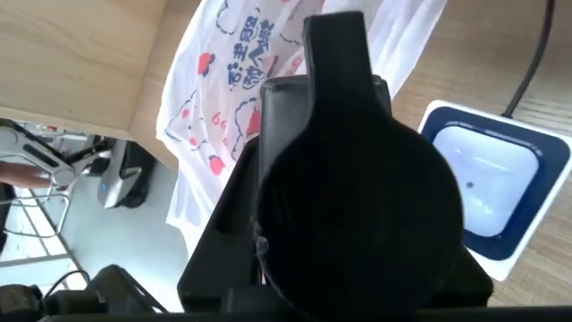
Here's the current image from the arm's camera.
Point to the bag, then give the depth in centimetres. It may not be in the frame, in which case answer 'absent'.
column 238, row 85, 38.1 cm
Estimate the camera's range to the surface at column 560, row 194. (Unit: centimetres)
roughly 22.5 cm
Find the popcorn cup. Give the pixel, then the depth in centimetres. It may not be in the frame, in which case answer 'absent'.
absent
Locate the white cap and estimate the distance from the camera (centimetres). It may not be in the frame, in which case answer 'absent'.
absent
Tell me the distance from the viewpoint to the surface at column 191, row 191. (Unit: centimetres)
roughly 30.6 cm
Locate the scanner and estimate the distance from the camera (centimetres). It may not be in the frame, in which case answer 'absent'.
column 487, row 193, 20.0 cm
